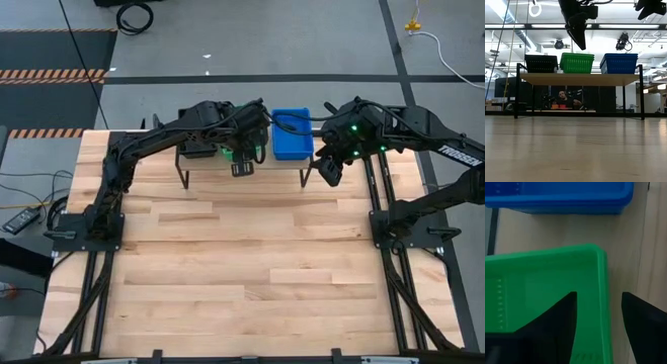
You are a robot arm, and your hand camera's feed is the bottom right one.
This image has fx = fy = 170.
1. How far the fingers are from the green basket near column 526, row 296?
12.7 cm.
